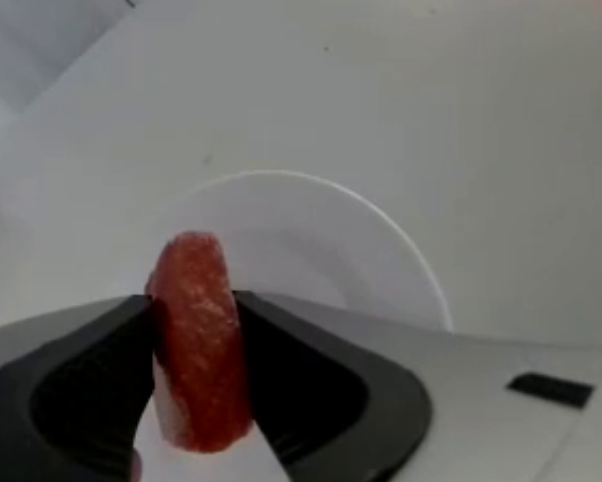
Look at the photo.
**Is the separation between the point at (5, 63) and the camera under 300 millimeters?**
No.

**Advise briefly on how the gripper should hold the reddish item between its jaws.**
Grip gently to avoid squashing it.

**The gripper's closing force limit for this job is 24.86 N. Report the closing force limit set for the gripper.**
24.86 N

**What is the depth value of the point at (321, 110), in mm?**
I'd say 157 millimeters.

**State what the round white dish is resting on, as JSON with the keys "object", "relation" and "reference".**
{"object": "round white dish", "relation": "on", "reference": "white table"}

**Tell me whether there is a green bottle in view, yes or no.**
No, there isn't.

